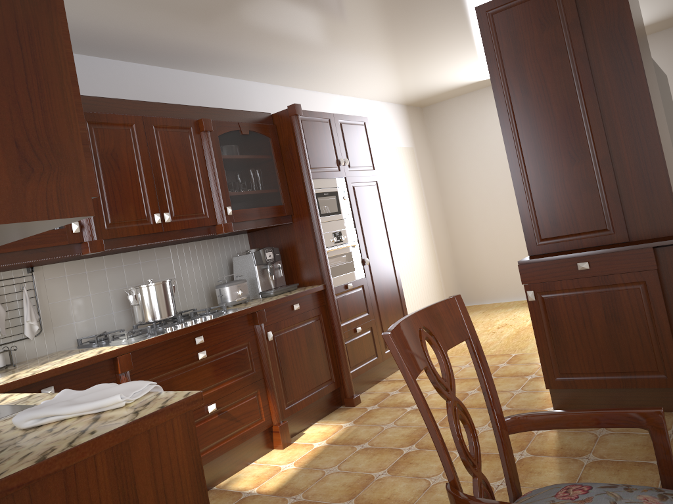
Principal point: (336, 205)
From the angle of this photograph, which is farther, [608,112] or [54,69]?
[608,112]

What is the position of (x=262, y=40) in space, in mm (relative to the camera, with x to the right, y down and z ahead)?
(-478, -1069, 3754)

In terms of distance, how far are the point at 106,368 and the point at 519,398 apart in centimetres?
221

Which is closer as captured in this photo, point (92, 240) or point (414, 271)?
point (92, 240)

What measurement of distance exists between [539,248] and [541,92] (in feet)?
2.70

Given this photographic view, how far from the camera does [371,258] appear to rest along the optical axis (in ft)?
14.5

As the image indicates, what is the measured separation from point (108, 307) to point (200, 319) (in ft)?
1.96

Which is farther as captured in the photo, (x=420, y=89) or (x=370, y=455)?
(x=420, y=89)

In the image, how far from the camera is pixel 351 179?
174 inches

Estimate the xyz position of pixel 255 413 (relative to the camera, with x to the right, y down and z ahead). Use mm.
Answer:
(-441, 1142, 3183)

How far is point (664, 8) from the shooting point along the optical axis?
4865 mm

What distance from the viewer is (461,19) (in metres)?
4.12

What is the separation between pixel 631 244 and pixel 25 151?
257cm

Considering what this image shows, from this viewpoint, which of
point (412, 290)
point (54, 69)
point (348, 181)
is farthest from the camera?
point (412, 290)

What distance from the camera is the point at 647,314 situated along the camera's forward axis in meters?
2.69

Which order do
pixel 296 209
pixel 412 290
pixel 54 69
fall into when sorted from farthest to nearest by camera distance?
pixel 412 290 → pixel 296 209 → pixel 54 69

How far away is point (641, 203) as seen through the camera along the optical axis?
283 centimetres

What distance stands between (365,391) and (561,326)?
165 centimetres

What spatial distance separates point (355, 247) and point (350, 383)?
99 cm

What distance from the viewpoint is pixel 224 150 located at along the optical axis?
3.55 metres

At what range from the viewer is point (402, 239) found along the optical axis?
607 cm

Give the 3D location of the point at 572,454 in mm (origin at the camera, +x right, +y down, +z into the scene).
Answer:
(1006, 1061, 2473)

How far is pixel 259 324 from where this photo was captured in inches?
129
